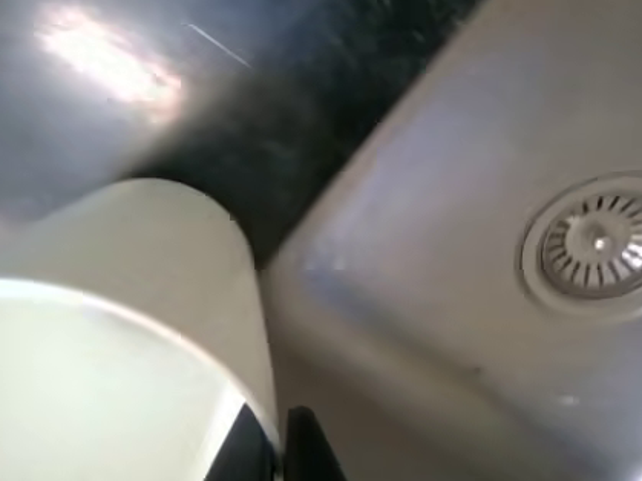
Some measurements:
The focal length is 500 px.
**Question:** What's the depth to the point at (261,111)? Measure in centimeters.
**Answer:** It's about 13.5 cm away.

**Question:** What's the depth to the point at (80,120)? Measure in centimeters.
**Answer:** It's about 13.7 cm away.

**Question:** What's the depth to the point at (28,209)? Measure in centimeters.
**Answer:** It's about 14.8 cm away.

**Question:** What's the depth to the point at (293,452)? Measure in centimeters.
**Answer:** It's about 7.8 cm away.

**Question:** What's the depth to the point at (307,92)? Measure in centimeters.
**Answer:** It's about 13.3 cm away.

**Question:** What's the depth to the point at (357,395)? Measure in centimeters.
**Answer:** It's about 17.8 cm away.

